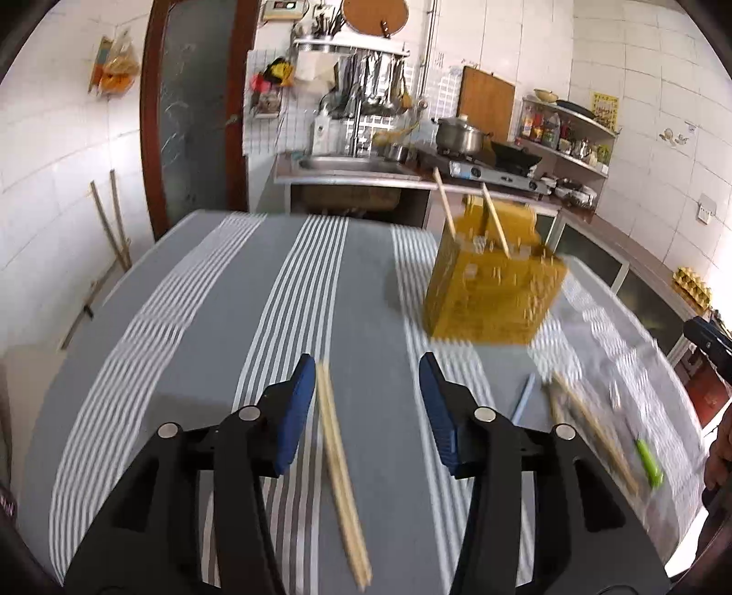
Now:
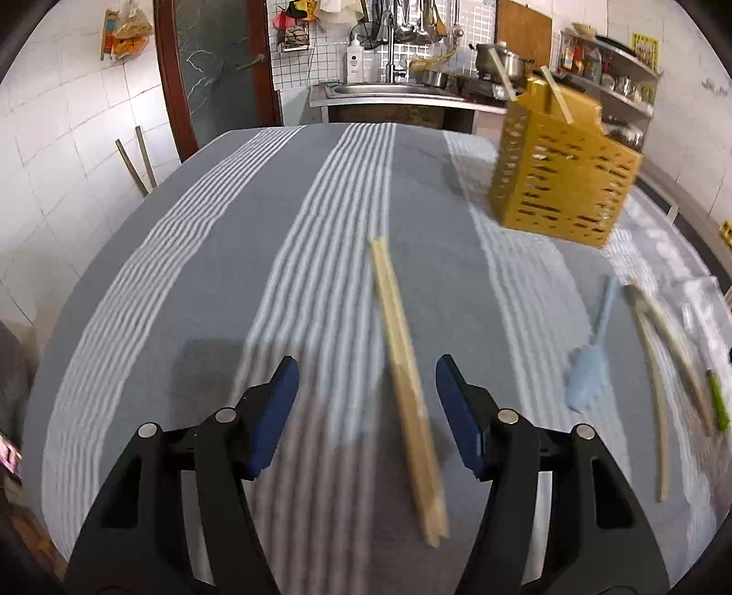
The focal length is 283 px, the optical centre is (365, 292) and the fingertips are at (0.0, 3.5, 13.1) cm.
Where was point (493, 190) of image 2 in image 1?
[427, 303]
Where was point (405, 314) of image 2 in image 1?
[339, 426]
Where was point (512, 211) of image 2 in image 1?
[441, 325]
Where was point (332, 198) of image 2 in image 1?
[286, 310]
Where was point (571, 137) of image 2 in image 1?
[497, 262]
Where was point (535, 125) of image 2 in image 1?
[464, 255]
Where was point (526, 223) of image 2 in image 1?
[453, 333]
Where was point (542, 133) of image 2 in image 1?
[471, 260]
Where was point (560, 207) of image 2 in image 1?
[485, 319]
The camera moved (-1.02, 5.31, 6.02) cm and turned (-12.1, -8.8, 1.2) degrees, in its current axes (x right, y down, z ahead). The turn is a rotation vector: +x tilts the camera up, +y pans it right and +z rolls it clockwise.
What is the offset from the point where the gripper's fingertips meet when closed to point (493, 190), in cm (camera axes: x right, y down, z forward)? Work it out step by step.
In image 1: (427, 303)
Lens distortion: too large to triangulate
Depth by eye ≈ 29.0 cm
Right of the camera ≈ 14.9 cm
Down from the camera ≈ -11.9 cm
Offset = (right, down, depth) - fingertips = (14.9, -11.9, 29.0) - (0.0, 3.5, 13.1) = (14.9, -15.4, 15.9) cm
Between the fingers? no
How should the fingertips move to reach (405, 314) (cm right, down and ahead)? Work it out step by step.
In image 1: (339, 426)
Lens distortion: too large to triangulate
Depth by eye ≈ 18.8 cm
Right of the camera = (x - centre x) * depth / focal length = (405 - 365) * 18.8 / 283 = 2.7 cm
Down from the camera = (y - centre y) * depth / focal length = (314 - 292) * 18.8 / 283 = 1.5 cm
Offset = (right, down, depth) - fingertips = (2.7, 1.5, 18.8) - (0.0, 3.5, 13.1) = (2.7, -2.0, 5.7) cm
Between the fingers? no
